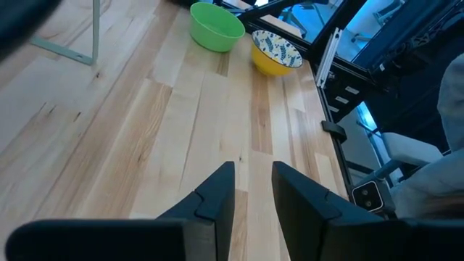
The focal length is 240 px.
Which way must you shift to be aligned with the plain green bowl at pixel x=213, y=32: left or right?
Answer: left
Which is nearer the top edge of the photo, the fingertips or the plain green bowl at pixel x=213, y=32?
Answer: the plain green bowl at pixel x=213, y=32
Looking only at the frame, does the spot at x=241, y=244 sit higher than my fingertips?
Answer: no
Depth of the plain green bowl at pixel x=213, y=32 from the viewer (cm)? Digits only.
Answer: 44.4
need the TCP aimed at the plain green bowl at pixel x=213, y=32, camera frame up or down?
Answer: up
